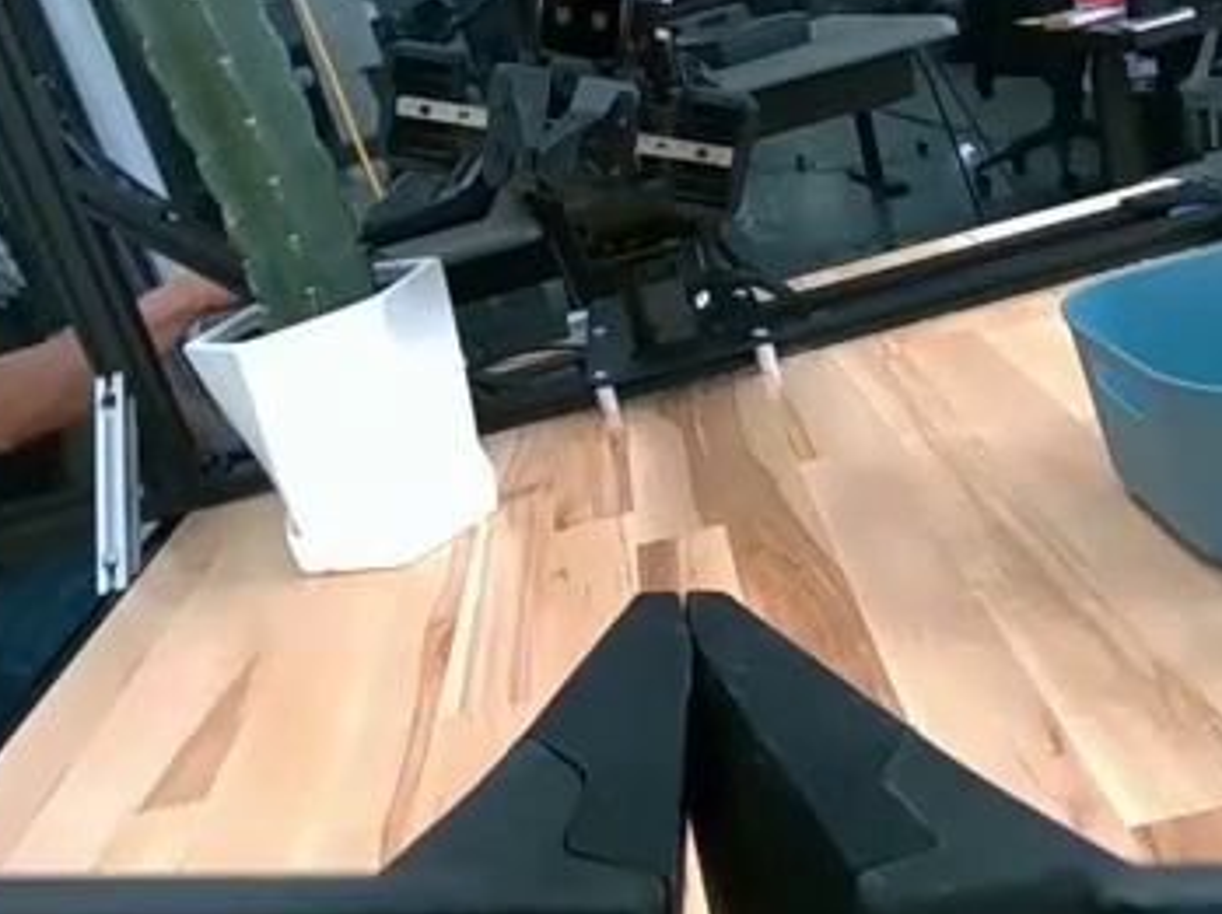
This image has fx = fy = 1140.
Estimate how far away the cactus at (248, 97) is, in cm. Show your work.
Real size ~ 6.3 cm
Opposite edges: (181, 128), (292, 78)
Size in pixels = sqrt((292 - 181)**2 + (128 - 78)**2) = 122 px
Distance from the camera = focal length * real size / size in pixels = 1140 * 6.3 / 122 = 58.9 cm
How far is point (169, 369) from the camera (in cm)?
76.5
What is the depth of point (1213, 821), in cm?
30.5
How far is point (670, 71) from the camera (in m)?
0.57
